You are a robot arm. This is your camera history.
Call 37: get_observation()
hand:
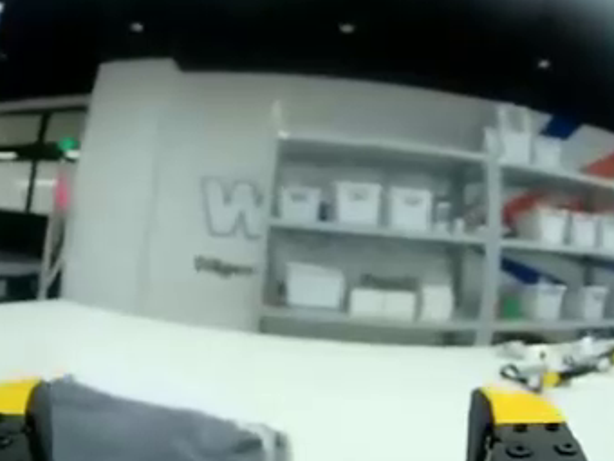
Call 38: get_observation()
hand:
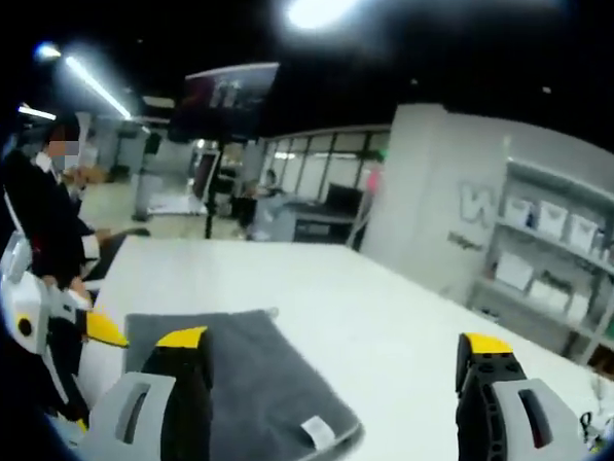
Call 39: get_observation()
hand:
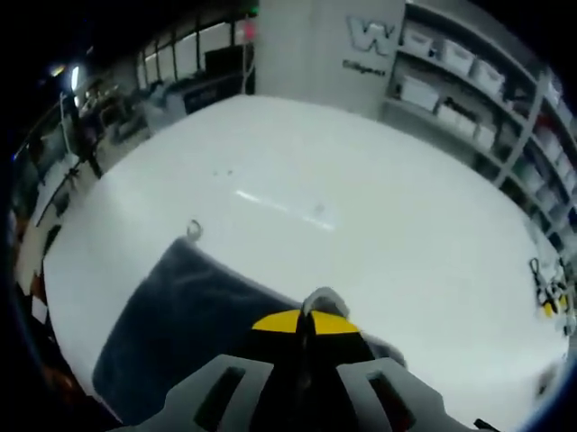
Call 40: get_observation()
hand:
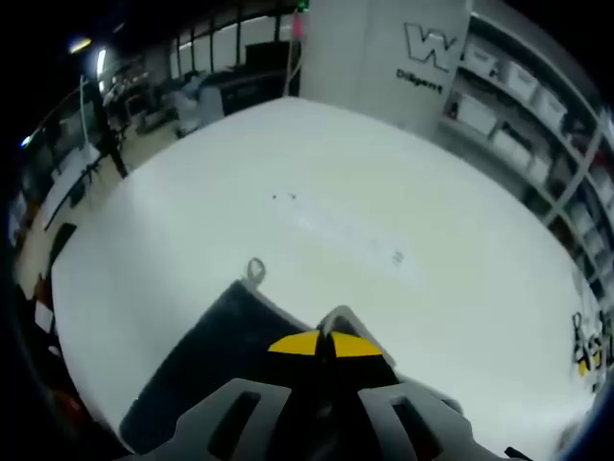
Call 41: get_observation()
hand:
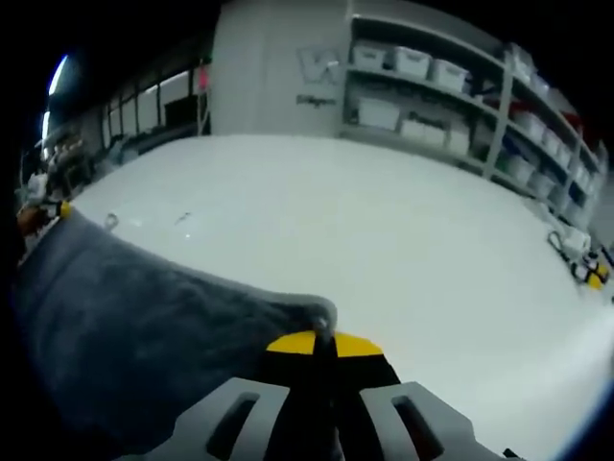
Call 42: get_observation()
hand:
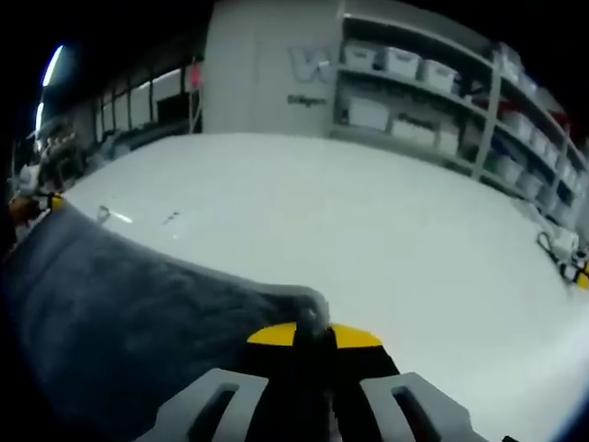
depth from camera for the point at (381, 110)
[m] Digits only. 1.58
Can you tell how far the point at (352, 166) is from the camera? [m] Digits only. 0.42
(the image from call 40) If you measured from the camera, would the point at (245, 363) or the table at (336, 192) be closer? point at (245, 363)
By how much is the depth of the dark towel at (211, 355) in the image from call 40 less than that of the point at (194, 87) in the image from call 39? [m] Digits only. 1.25
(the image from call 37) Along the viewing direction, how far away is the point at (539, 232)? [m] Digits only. 2.49
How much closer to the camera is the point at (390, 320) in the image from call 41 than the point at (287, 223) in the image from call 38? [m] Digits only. 2.45
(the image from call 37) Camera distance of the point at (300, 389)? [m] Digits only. 0.71
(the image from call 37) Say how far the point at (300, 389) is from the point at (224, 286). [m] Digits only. 2.29
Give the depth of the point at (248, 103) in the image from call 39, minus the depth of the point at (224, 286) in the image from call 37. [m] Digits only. -2.22
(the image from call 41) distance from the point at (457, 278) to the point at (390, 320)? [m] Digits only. 0.10
